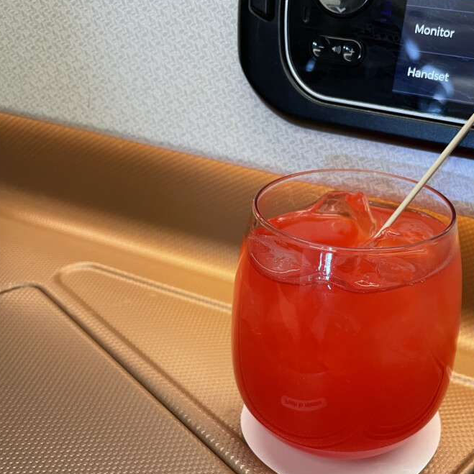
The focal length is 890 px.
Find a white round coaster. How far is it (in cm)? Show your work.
Location: (343, 470)
Endpoints: (250, 449), (426, 465)
Span in the image = sqrt((426 - 250)^2 + (465 - 449)^2) = 177 px
Physical span: about 6.6 cm
Depth = focal length * physical span / span in the image = 890 * 6.6 / 177 = 33.2 cm
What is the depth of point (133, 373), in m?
0.375
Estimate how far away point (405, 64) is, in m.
0.368
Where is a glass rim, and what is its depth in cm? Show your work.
Location: (352, 249)
Endpoints: (252, 209), (456, 222)
Span in the image = sqrt((456 - 252)^2 + (222 - 209)^2) = 204 px
Physical span: about 6.9 cm
Depth = focal length * physical span / span in the image = 890 * 6.9 / 204 = 30.1 cm
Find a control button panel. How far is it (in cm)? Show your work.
Location: (336, 49)
Endpoints: (311, 46), (362, 53)
Span in the image = sqrt((362 - 311)^2 + (53 - 46)^2) = 51 px
Physical span: about 2.1 cm
Depth = focal length * physical span / span in the image = 890 * 2.1 / 51 = 36.6 cm
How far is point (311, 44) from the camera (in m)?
0.379
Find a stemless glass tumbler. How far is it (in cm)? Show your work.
Location: (344, 316)
Endpoints: (338, 455), (352, 170)
Span in the image = sqrt((352 - 338)^2 + (455 - 170)^2) = 285 px
Physical span: about 9.8 cm
Depth = focal length * physical span / span in the image = 890 * 9.8 / 285 = 30.6 cm
